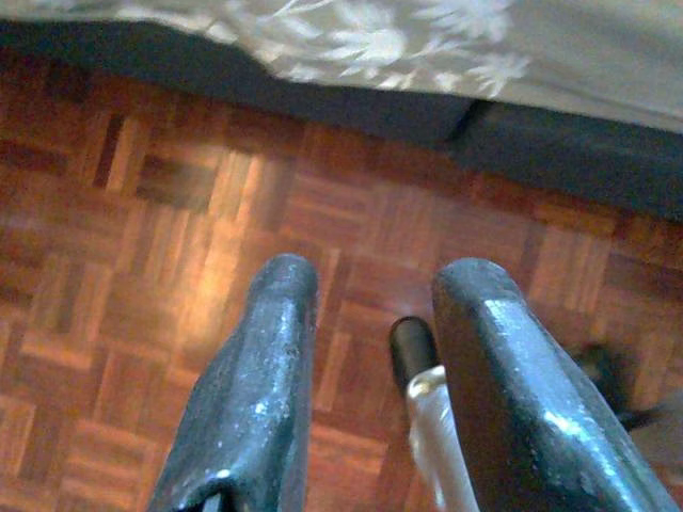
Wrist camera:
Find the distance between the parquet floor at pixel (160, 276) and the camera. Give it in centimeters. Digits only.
70.4

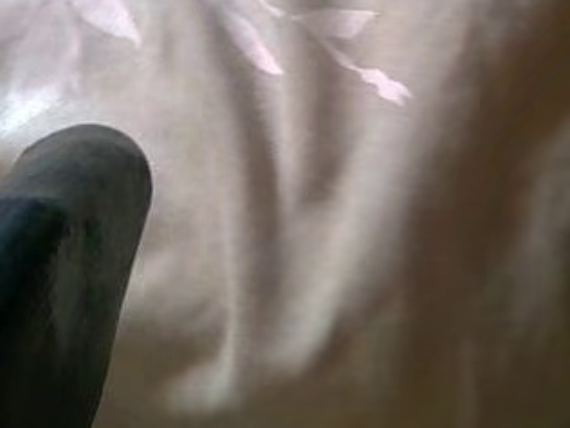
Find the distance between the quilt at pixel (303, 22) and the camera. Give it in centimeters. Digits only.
16.1

